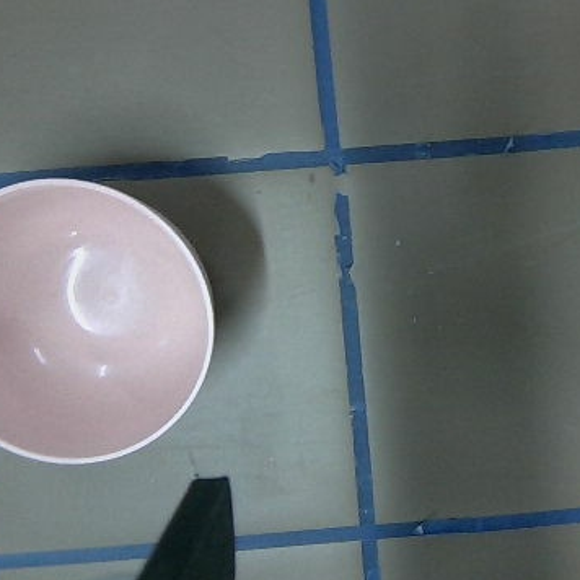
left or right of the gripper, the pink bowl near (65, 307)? Left
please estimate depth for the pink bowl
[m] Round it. About 0.44 m
